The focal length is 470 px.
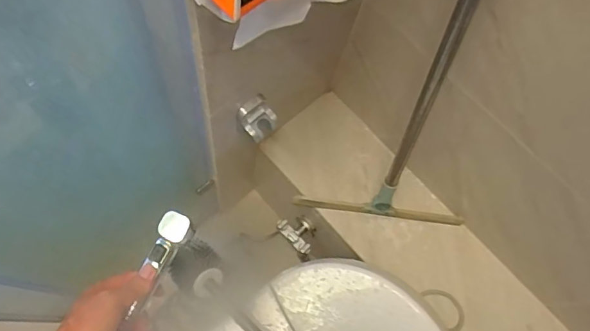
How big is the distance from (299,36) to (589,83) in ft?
1.215

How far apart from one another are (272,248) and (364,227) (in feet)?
0.792

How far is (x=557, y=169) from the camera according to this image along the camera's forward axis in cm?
70.6

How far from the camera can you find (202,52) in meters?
0.530

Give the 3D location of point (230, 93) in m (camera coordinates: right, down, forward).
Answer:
(-0.094, -0.102, 0.682)

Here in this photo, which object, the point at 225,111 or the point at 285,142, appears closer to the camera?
the point at 225,111

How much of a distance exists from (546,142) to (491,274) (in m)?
0.347

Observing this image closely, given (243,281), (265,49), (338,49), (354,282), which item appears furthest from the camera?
(243,281)

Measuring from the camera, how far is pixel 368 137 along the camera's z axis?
1.020 m

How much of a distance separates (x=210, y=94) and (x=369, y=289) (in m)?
0.381

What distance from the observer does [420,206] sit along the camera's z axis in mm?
969

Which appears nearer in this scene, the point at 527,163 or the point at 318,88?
the point at 527,163

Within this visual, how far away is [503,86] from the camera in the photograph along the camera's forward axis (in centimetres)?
68.3

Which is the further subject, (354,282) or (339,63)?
(339,63)

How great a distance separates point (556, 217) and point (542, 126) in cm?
17.4

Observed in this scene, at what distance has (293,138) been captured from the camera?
39.12 inches

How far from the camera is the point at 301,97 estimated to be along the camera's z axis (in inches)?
37.94

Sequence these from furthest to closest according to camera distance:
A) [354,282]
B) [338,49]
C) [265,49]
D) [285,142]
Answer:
[285,142]
[338,49]
[354,282]
[265,49]

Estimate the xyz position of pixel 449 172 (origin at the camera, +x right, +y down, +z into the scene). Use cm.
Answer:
(28.5, 1.4, 92.4)

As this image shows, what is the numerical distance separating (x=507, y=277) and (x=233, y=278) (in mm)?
571

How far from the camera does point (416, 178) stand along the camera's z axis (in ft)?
3.241

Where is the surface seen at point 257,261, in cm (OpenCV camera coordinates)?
(-9.1, 22.6, 110.1)

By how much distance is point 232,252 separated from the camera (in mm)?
1101
